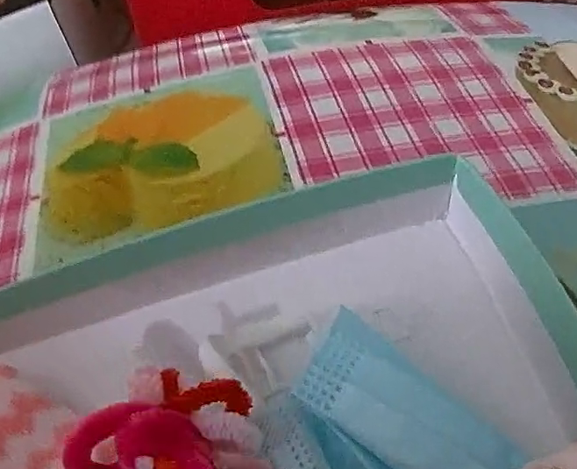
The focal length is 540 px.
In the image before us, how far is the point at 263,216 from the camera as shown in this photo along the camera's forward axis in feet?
0.589

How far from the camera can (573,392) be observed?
140 millimetres

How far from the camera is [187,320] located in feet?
0.595

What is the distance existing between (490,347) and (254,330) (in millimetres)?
79

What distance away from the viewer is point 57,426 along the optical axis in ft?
0.469

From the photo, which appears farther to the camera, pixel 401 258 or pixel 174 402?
pixel 401 258

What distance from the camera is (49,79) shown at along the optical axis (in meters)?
0.303

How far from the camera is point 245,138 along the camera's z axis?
244 millimetres

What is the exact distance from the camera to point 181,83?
277mm

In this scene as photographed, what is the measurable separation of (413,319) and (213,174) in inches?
4.22

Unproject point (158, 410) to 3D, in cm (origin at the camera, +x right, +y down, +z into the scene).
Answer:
(-2.9, 4.0, 11.5)

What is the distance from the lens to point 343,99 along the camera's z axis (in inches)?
10.09

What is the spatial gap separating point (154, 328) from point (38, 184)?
0.113 m

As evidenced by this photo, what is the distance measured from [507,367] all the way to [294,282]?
0.078 m

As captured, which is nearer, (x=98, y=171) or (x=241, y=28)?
(x=98, y=171)

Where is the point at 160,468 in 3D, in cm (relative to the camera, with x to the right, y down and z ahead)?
(-2.7, 5.0, 10.5)

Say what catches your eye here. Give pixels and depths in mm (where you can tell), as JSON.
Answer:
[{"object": "blue face mask", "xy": [397, 421]}, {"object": "tray", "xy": [516, 259], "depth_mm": 163}]

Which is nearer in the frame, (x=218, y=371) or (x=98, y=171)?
(x=218, y=371)
